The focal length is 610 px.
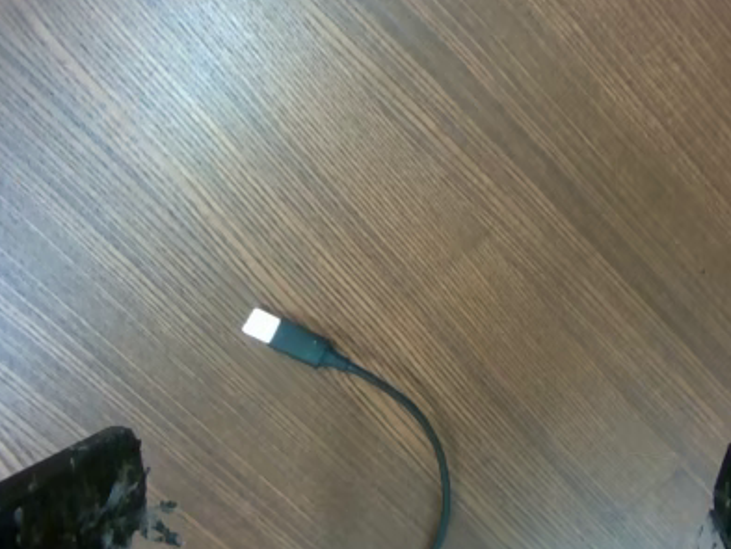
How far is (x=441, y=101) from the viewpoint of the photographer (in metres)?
0.281

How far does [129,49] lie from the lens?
27.4cm

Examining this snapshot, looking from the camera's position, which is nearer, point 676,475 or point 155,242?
point 155,242

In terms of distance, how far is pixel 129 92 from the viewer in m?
0.276

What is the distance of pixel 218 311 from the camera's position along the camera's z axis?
0.944 ft

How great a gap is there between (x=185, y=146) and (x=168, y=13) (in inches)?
2.28

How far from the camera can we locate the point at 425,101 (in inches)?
11.06

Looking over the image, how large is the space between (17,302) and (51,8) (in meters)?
0.128

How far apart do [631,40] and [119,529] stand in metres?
0.294

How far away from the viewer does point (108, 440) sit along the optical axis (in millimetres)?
93

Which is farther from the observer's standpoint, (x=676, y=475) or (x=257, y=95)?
(x=676, y=475)

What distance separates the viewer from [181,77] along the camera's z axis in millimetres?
276

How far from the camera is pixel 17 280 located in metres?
0.283

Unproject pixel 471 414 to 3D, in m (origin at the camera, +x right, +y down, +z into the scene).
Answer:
(0.053, 0.069, 0.298)

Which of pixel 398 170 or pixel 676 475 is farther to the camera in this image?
pixel 676 475

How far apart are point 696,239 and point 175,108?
0.261m

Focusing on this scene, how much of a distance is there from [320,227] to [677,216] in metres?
0.180

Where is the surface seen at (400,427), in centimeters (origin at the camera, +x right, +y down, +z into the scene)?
(1.8, 7.4, 29.7)

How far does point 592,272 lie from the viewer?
29.3 centimetres

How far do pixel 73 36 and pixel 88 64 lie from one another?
0.042 feet

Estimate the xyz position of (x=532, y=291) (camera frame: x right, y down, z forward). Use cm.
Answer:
(8.3, 0.8, 29.3)
